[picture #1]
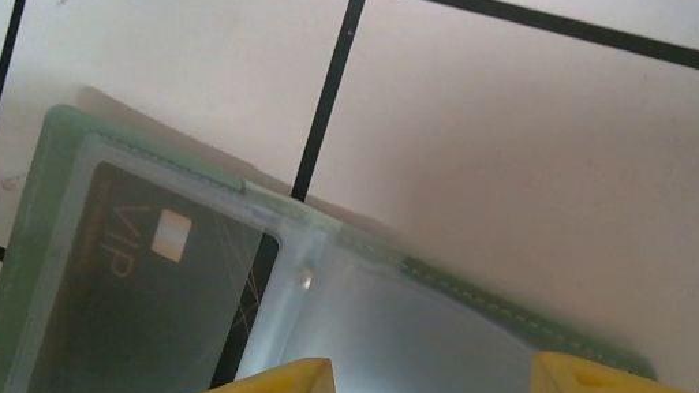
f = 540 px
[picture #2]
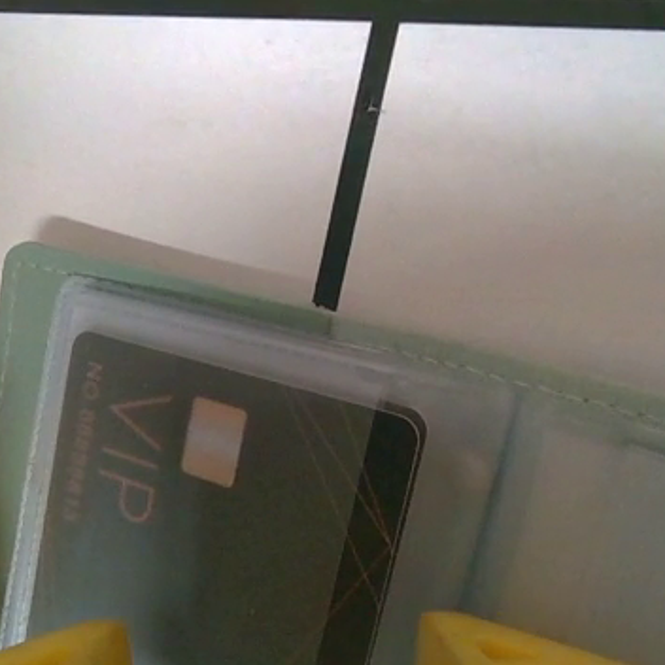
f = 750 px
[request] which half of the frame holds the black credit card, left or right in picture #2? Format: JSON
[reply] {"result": "left"}
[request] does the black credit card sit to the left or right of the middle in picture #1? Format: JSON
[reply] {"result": "left"}
